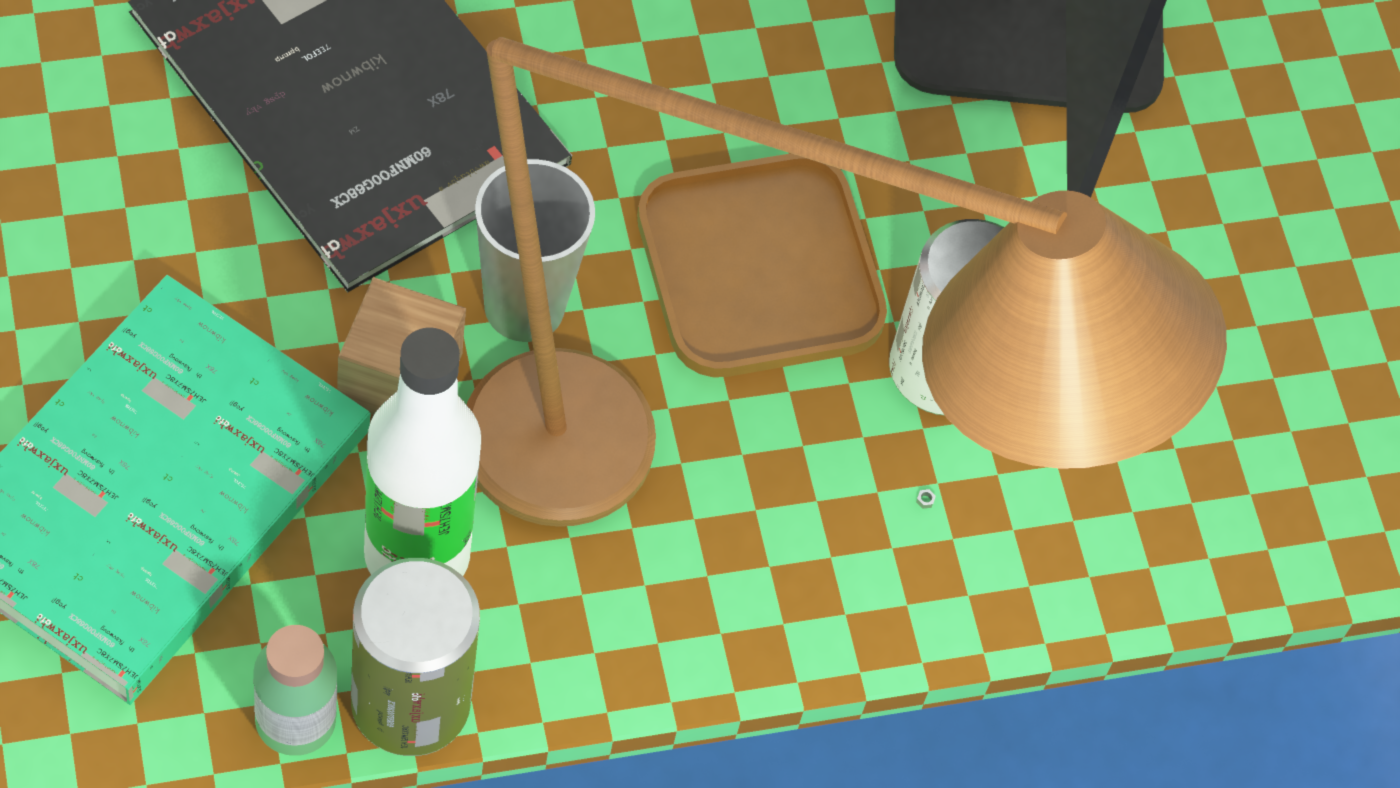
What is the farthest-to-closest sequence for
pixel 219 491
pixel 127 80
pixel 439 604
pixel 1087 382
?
1. pixel 127 80
2. pixel 219 491
3. pixel 439 604
4. pixel 1087 382

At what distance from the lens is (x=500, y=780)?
8.293ft

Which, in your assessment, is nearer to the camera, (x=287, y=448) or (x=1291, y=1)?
(x=287, y=448)

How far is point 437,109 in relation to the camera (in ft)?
6.700

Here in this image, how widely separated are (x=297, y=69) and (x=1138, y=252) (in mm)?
683

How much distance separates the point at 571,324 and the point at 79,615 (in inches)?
13.45

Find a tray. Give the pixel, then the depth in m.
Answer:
(760,265), 2.023 m

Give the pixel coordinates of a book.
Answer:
(349, 115)

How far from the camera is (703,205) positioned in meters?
2.039

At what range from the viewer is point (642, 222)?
201.9 cm

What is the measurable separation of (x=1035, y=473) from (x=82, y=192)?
0.587 metres

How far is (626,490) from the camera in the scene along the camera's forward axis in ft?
6.325

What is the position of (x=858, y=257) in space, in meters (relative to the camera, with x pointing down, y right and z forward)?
(-0.082, 0.095, 2.033)

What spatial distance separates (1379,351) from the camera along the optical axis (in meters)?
2.042

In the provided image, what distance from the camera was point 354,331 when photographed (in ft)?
6.274

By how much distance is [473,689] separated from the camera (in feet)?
6.157

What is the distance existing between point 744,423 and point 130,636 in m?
0.379

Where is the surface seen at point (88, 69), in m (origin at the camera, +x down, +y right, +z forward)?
(-0.196, -0.370, 2.044)

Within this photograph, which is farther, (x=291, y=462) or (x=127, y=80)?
(x=127, y=80)
